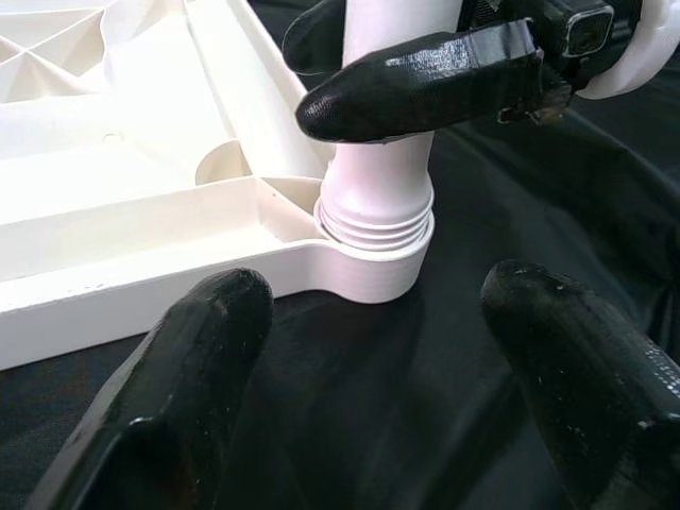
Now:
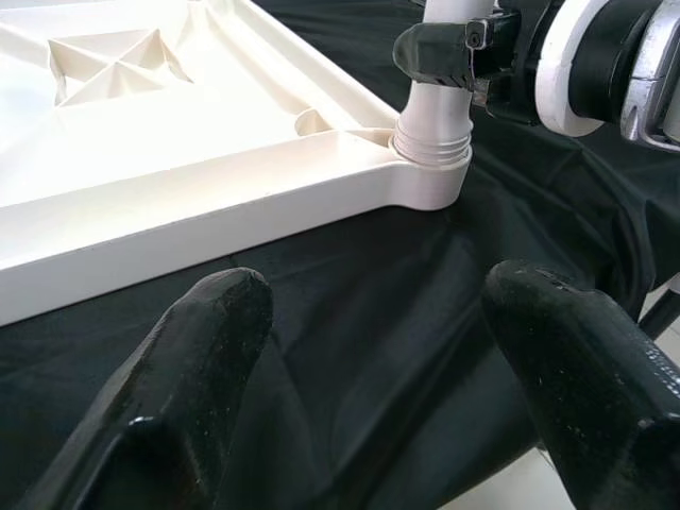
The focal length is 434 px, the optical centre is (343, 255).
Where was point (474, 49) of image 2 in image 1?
moved
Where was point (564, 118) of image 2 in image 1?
moved
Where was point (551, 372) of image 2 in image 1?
on the gripper
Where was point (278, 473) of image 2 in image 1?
out of view
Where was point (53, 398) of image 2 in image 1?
out of view
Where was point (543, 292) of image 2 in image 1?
on the gripper
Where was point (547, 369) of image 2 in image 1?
on the gripper
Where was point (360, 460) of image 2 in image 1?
out of view
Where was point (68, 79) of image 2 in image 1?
out of view
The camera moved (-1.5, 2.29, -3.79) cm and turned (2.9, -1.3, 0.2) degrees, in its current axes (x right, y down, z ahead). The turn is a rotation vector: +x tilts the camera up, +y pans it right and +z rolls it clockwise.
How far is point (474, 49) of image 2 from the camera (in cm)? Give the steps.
Match in image 1: it moved, so can't triangulate
Depth by eye ≈ 16.6 cm
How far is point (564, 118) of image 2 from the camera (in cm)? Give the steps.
Match in image 1: it moved, so can't triangulate
Depth by eye ≈ 16.0 cm
